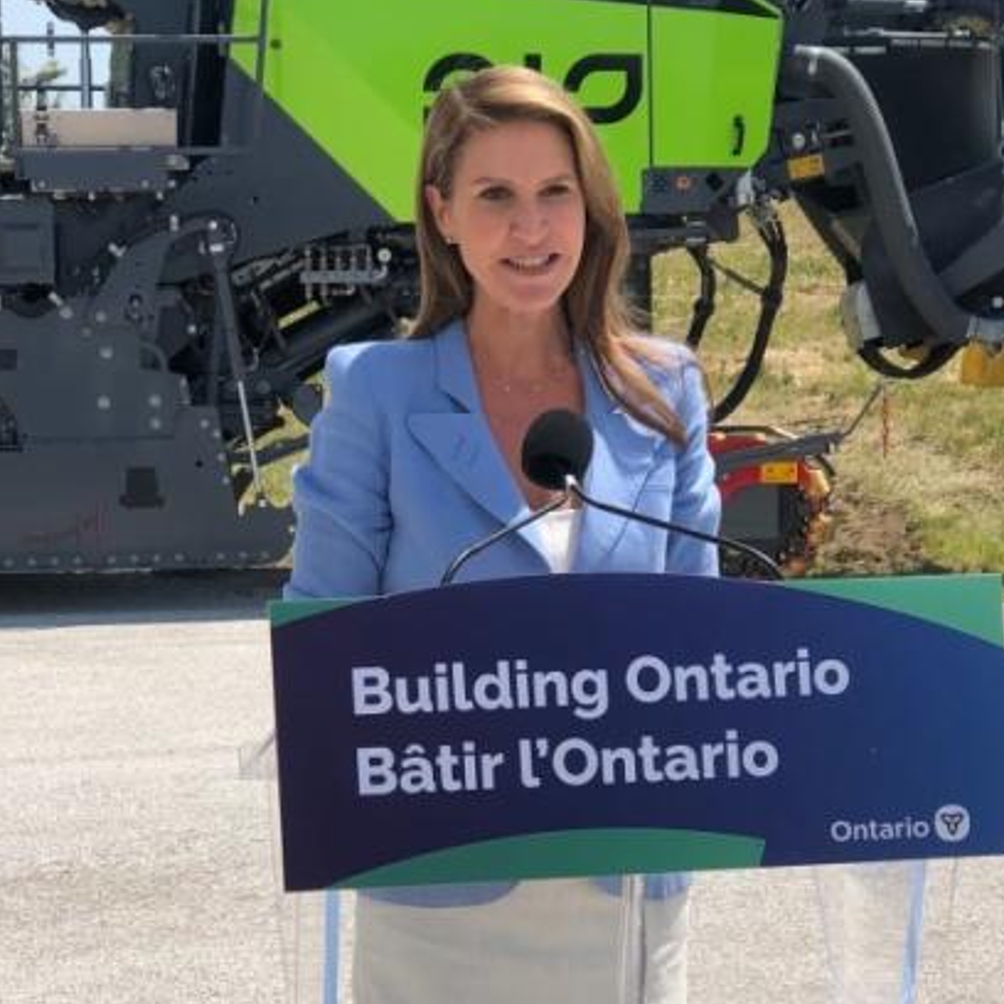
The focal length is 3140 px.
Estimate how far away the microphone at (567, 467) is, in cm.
318.8
